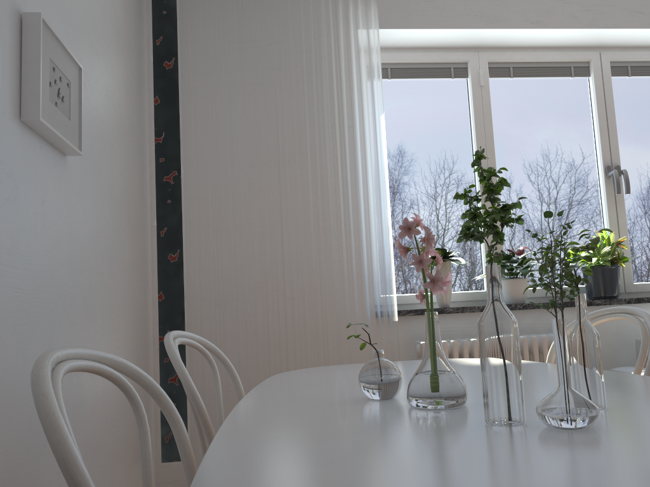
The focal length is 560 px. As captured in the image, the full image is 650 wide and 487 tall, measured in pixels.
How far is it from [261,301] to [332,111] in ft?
3.36

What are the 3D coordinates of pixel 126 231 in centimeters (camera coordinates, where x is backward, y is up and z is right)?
(-231, 9, -82)

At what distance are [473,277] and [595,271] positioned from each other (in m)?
0.63

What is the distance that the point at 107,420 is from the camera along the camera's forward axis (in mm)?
1946

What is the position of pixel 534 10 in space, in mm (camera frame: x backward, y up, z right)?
(-3131, 1353, 1164)

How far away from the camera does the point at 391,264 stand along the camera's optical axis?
9.23ft

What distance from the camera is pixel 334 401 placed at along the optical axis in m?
1.11

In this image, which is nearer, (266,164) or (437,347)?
(437,347)

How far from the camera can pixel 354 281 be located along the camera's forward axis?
2805mm

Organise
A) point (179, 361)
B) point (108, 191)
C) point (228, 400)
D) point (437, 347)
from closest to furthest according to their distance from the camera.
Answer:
point (437, 347), point (179, 361), point (108, 191), point (228, 400)

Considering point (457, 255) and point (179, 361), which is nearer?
point (179, 361)

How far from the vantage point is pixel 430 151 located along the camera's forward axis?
3254mm

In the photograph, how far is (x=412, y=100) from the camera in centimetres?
328

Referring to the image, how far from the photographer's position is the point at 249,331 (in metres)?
2.71

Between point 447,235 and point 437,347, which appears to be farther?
point 447,235

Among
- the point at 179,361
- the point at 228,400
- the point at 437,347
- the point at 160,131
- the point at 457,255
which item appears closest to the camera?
the point at 437,347

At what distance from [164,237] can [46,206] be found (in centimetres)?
134

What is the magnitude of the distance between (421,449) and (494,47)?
3.12 m

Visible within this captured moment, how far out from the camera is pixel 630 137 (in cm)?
338

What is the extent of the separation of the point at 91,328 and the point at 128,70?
1.24m

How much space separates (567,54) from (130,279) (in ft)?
9.17

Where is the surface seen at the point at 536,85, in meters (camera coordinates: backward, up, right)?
(-3.36, 1.00, 1.26)

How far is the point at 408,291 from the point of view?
3153 mm
